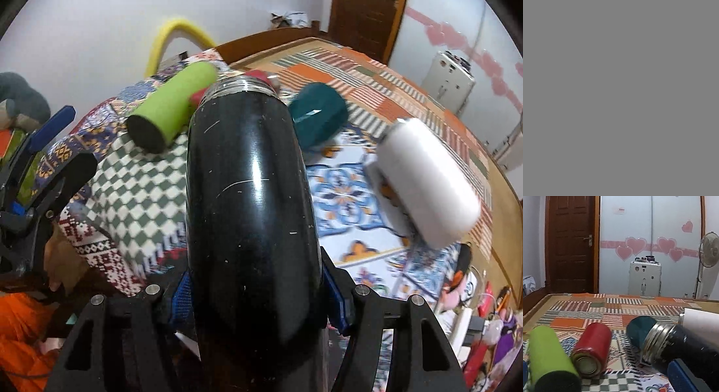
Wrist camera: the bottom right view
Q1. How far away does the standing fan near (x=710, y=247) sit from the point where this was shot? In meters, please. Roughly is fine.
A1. The depth is 1.51 m.

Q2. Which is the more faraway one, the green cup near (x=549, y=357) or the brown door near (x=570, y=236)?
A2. The brown door lies farther out.

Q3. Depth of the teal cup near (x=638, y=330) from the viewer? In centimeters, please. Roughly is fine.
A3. The camera is 32 cm from the teal cup near (x=638, y=330).

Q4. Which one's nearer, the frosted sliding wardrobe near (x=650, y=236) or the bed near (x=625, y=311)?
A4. Going with the bed.

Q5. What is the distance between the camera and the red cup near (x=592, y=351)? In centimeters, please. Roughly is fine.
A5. The depth is 25 cm.

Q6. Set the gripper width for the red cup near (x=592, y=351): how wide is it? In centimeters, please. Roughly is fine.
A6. Approximately 6 cm.

